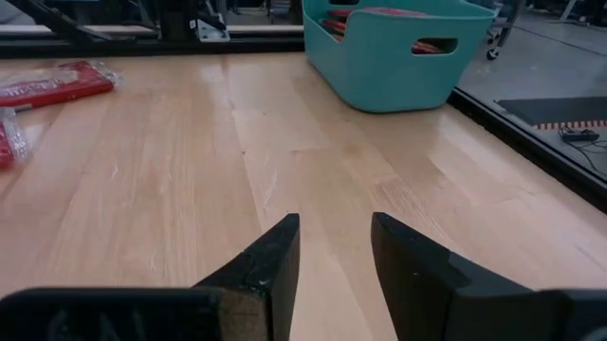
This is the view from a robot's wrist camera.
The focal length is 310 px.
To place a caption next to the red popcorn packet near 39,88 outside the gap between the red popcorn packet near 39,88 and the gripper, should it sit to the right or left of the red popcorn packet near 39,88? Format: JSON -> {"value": "left"}
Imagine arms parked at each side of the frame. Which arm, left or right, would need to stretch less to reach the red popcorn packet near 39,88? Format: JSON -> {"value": "left"}
